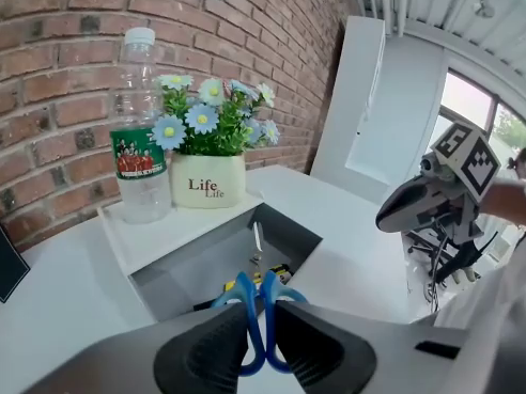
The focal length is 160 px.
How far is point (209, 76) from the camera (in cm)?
35.0
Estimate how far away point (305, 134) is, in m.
1.006
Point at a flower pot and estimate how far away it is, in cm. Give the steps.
Pixel: (203, 182)
Endpoints: (206, 208), (208, 156)
Apparent span = √((208 − 206)² + (208 − 156)²) = 52 px
Physical span ≈ 7.3 cm
Distance = focal length × physical span ÷ apparent span = 160 × 7.3 ÷ 52 = 22.5 cm
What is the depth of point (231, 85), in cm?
14.4
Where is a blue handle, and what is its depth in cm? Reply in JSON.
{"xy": [244, 292], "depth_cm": 11.9}
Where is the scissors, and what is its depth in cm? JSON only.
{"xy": [272, 289], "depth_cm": 11.6}
